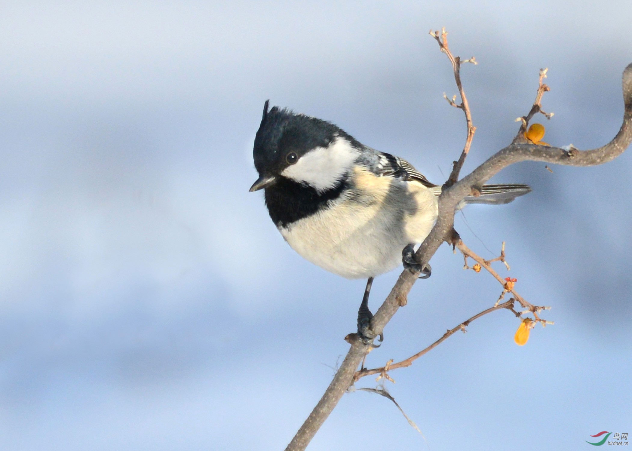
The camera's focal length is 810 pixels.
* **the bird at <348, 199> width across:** 1.8 inches.
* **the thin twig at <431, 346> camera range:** 9.5 inches.
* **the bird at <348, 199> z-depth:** 11.0 inches.
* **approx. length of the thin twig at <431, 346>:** 2.1 inches.
